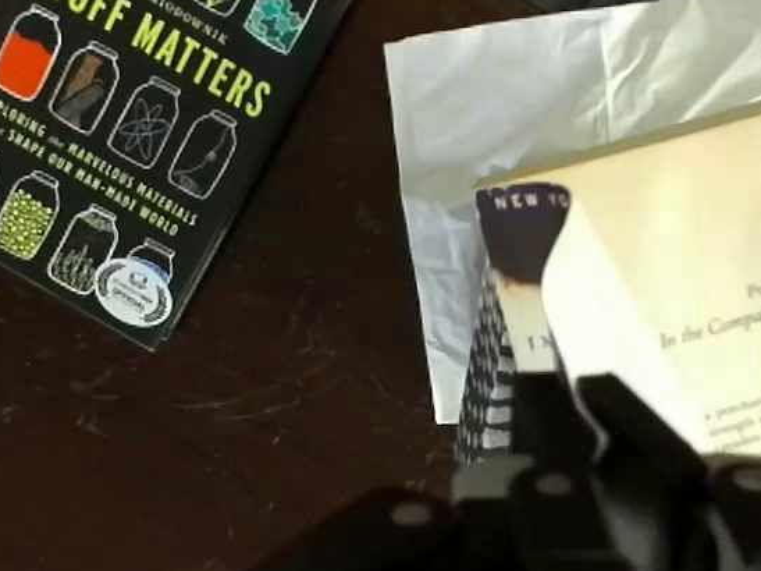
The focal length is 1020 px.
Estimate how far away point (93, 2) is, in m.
0.51
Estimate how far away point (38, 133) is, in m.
0.53
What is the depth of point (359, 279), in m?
0.54
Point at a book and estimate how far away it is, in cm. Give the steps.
Pixel: (148, 66)
Edges: (1, 16), (264, 161)
Size in the image = √((264 - 1)² + (161 - 16)²) = 300 px
Real size ≈ 15.2 cm
Depth = focal length × real size / size in the image = 1020 × 15.2 / 300 = 51.7 cm
